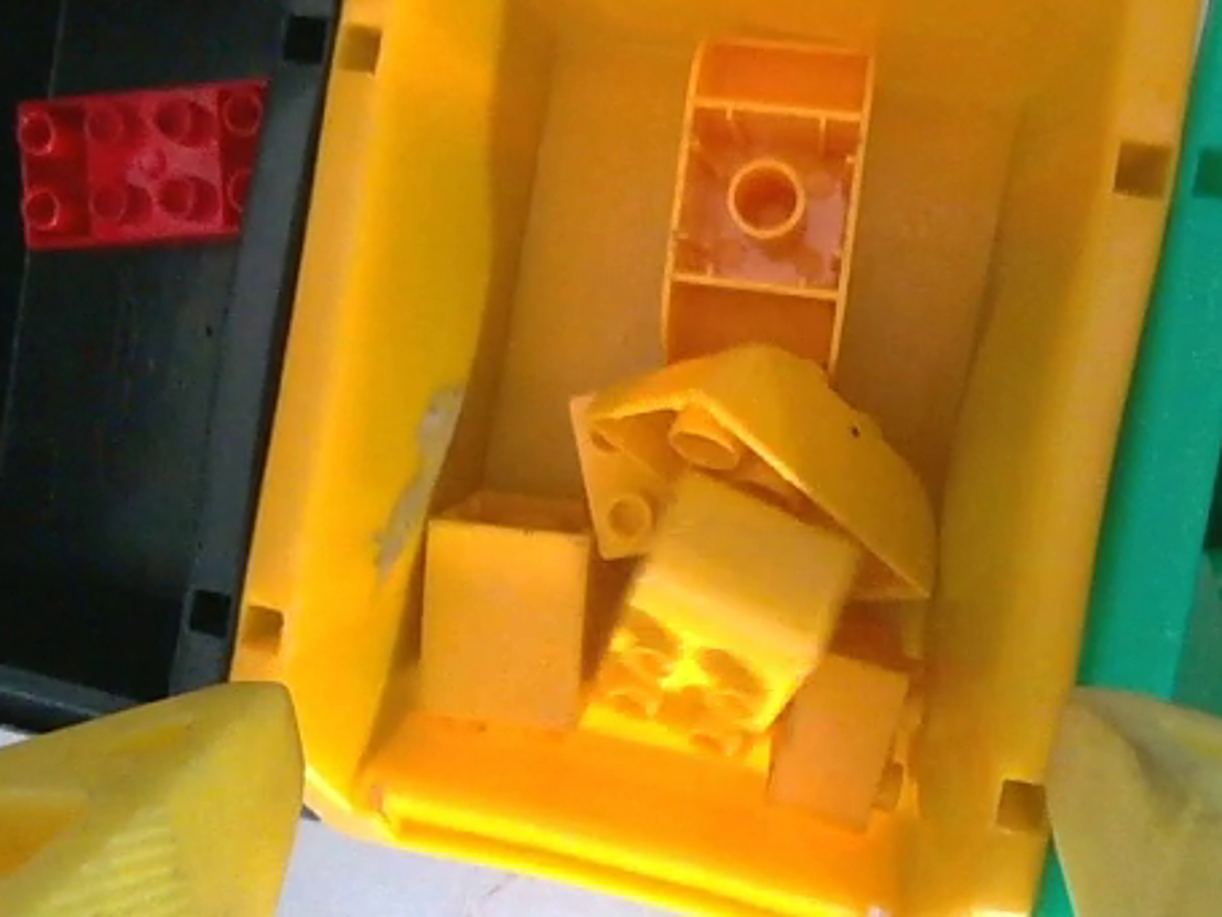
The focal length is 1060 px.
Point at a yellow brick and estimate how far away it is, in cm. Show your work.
Location: (510, 559)
Edges: (494, 720), (514, 496)
Size in pixels = √((514 - 494)² + (720 - 496)²) = 225 px
Physical size ≈ 4.4 cm
Depth = focal length · physical size / size in pixels = 1060 · 4.4 / 225 = 20.7 cm
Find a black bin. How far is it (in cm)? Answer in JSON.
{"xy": [38, 424], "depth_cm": 25.0}
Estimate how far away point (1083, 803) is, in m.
0.088
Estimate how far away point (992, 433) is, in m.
0.175
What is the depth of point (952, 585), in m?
0.185
